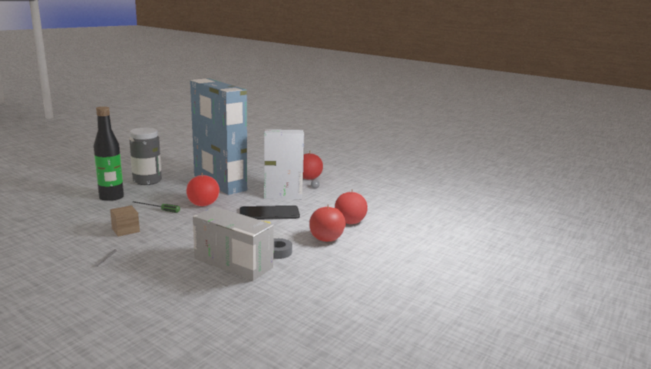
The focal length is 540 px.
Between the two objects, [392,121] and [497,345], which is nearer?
[497,345]

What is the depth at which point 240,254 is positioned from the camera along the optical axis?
3.343 feet

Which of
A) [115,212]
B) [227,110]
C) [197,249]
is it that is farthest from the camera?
[227,110]

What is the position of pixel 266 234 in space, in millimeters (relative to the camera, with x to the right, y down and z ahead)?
(-113, 94, 1023)

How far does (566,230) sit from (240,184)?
0.830 metres

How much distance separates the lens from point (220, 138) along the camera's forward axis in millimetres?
1392

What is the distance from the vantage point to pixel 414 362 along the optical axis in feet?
2.695

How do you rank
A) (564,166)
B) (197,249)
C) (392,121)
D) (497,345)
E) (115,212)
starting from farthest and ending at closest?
(392,121), (564,166), (115,212), (197,249), (497,345)

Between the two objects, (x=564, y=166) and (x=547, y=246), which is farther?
(x=564, y=166)

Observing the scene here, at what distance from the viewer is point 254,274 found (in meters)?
1.020

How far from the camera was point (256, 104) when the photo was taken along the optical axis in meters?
2.471

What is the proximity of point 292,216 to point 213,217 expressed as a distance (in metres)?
0.275

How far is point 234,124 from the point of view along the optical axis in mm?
1369

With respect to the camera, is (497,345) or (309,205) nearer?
(497,345)

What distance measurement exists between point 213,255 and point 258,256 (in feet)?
0.343

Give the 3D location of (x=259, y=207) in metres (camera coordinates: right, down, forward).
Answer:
(-0.165, 0.056, 1.337)

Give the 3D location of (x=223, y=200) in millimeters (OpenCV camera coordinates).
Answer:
(-263, 41, 1390)

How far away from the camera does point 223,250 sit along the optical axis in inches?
40.98

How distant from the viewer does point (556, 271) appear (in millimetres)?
1110

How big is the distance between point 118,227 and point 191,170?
45.5 centimetres

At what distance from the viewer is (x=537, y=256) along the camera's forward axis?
1.172 meters

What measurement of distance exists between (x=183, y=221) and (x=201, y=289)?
1.023 ft

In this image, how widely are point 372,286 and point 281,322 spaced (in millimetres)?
207
